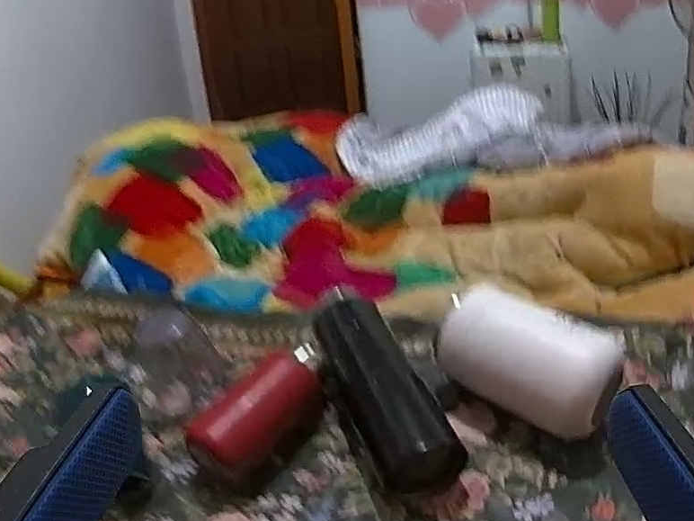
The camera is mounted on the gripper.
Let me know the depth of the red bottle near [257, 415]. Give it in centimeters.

I'd say 38 cm.

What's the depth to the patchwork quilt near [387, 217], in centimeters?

Somewhere near 92 cm.

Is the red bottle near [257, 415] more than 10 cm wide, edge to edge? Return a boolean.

false

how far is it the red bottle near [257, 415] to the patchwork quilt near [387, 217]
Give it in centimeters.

About 57 cm, straight-line.

